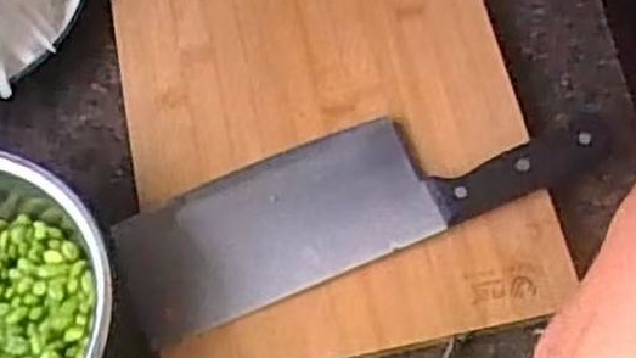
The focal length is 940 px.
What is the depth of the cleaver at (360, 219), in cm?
55.6
